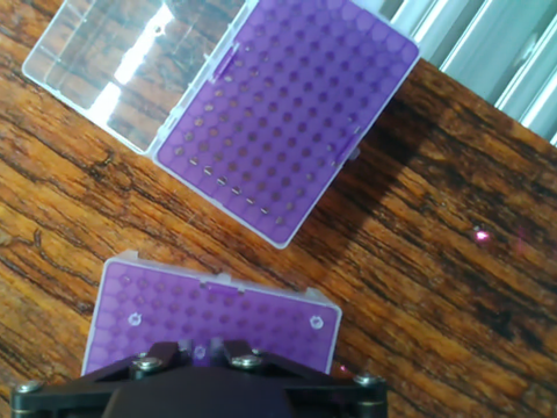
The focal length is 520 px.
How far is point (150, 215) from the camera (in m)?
0.310
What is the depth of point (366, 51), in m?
0.259
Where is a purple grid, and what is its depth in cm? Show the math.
Pixel: (273, 125)
Edge pixels: (229, 64), (352, 149)
Span in the image = √((352 − 229)² + (149 − 64)²) = 150 px
Actual span ≈ 7.5 cm
Depth = focal length × actual span ÷ span in the image = 520 × 7.5 ÷ 150 = 26.0 cm
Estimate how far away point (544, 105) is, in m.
0.306
